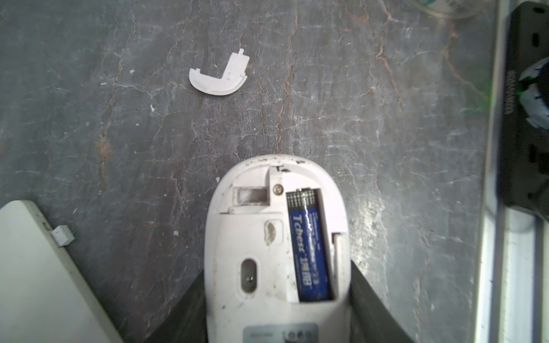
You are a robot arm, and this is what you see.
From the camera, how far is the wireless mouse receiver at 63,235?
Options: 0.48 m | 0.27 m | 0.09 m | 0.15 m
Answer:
0.15 m
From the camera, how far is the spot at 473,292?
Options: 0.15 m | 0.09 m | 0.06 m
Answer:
0.15 m
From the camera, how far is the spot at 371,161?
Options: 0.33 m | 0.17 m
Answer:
0.17 m
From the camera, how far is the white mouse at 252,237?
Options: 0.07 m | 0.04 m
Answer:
0.07 m
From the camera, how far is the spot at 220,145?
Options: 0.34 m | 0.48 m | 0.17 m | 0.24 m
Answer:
0.17 m
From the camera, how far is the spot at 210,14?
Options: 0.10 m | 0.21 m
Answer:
0.21 m
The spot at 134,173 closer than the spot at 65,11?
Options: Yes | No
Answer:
Yes
